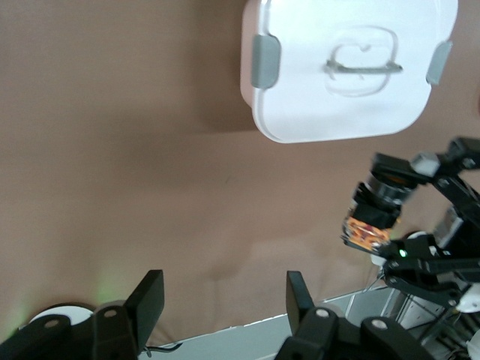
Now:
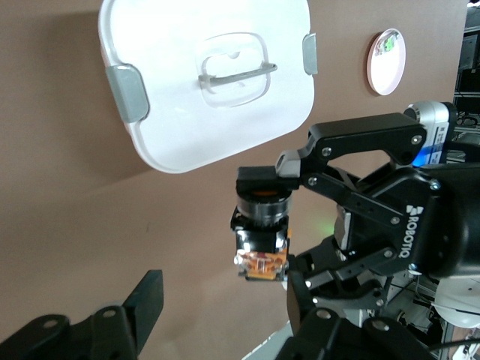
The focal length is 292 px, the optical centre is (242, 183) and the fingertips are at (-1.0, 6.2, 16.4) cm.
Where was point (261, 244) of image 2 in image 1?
[373, 218]
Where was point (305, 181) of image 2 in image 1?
[436, 180]
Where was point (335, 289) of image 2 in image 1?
[414, 278]
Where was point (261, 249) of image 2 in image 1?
[371, 222]
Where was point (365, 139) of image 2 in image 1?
out of view
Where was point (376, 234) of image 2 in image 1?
[478, 244]
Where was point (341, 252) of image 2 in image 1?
[436, 248]
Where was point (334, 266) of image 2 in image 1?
[426, 257]
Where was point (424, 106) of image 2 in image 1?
out of view
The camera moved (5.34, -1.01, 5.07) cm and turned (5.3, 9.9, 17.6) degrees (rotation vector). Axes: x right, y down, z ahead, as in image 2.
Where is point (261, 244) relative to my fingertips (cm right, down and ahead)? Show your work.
In image 1: (373, 218)
Lens distortion: small
With the camera's turn undone = (373, 218) rotated by (-5.3, -9.9, -17.6) degrees = (326, 210)
Disparity in x = 326 − 261 = 65 px
Pixels from centre = 326 − 242 = 84 px
Depth = (focal length × move right − pixels from centre × move ahead) / disparity = (292 × 5.34 − 84 × 5.07) / 65 = (1559.28 − 425.88) / 65 = 1133.4 / 65 = 17.4 cm
Right of the camera = (x − centre x) × depth / focal length = (261 − 242) × 17.4 / 292 = 1.1 cm
Down from the camera = (y − centre y) × depth / focal length = (244 − 183) × 17.4 / 292 = 3.6 cm
From the fingertips = (right, down, depth) − fingertips = (1.1, 3.6, 17.4) − (-1.0, 6.2, 16.4) = (2.1, -2.6, 1.0) cm
Between the fingers? no
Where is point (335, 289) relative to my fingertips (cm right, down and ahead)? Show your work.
In image 1: (414, 278)
Lens distortion: small
With the camera's turn undone = (414, 278) rotated by (-5.3, -9.9, -17.6) degrees = (378, 252)
Disparity in x = 378 − 335 = 43 px
Pixels from centre = 378 − 242 = 136 px
Depth = (focal length × move right − pixels from centre × move ahead) / disparity = (292 × 5.34 − 136 × 5.07) / 43 = (1559.28 − 689.52) / 43 = 869.76 / 43 = 20.2 cm
Right of the camera = (x − centre x) × depth / focal length = (335 − 242) × 20.2 / 292 = 6.4 cm
Down from the camera = (y − centre y) × depth / focal length = (289 − 183) × 20.2 / 292 = 7.3 cm
From the fingertips = (right, down, depth) − fingertips = (6.4, 7.3, 20.2) − (-1.0, 6.2, 16.4) = (7.4, 1.1, 3.8) cm
Between the fingers? no
